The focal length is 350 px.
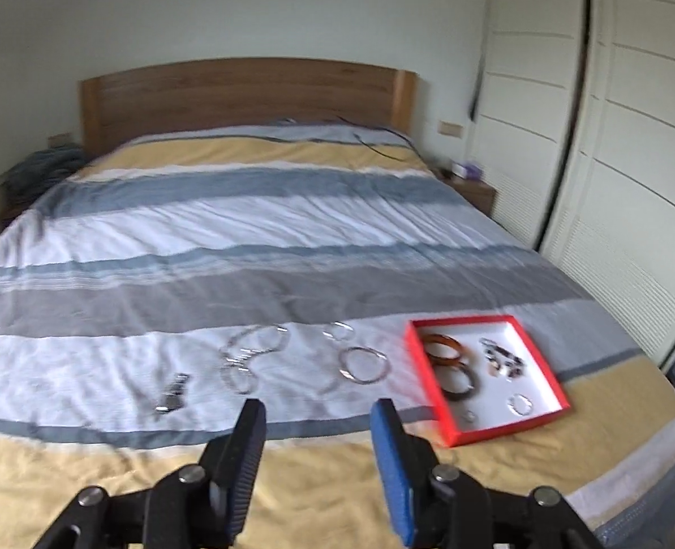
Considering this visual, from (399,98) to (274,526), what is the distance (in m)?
2.023

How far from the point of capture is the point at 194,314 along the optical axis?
1.729ft

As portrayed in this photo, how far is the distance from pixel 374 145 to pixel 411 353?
1.302 meters

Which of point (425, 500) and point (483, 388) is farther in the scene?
point (483, 388)

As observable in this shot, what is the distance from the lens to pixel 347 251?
2.500 feet

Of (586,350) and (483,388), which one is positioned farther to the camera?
(586,350)

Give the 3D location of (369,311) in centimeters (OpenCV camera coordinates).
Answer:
(5.4, 6.3, 58.4)

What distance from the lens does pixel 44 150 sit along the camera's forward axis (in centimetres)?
139.9

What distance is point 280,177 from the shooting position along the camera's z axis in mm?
1203

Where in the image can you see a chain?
(256, 347)

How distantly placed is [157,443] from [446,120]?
2.266 meters

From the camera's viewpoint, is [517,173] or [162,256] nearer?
[162,256]

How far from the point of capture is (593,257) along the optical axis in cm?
127.6

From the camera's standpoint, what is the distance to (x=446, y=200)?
1.230 metres

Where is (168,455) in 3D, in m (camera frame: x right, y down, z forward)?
(-0.189, 0.199, 0.318)

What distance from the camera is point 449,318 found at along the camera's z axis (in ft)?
1.751

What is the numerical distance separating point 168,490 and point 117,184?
1.367 metres

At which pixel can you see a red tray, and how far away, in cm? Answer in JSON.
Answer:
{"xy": [511, 426], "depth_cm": 37.4}

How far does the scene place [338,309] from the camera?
582 millimetres
